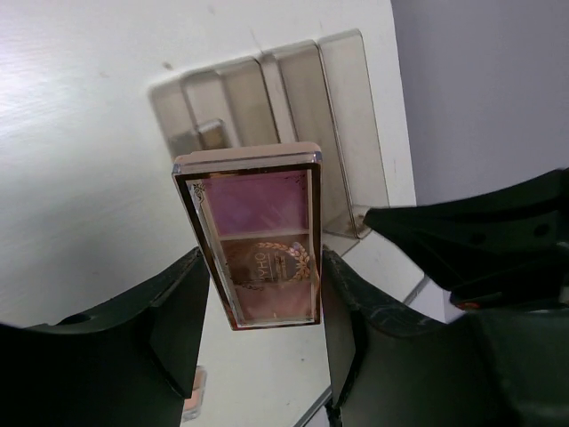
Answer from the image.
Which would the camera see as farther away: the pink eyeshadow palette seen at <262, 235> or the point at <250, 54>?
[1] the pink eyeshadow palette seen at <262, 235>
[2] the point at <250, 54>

[2] the point at <250, 54>

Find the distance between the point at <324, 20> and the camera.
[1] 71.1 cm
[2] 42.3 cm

[2] 42.3 cm

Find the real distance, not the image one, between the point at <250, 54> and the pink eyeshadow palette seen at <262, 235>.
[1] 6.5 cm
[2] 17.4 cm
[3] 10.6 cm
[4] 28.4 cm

[4] 28.4 cm

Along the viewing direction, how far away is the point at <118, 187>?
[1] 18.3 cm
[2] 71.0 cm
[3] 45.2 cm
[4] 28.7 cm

[4] 28.7 cm

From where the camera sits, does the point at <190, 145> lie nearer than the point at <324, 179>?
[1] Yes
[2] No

[1] Yes

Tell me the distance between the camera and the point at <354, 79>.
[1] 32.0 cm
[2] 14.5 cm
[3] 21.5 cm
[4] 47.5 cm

[4] 47.5 cm

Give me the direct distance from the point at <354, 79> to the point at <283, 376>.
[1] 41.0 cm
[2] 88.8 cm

[1] 41.0 cm

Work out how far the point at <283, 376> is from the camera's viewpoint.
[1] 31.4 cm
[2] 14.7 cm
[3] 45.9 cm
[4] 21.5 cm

[3] 45.9 cm

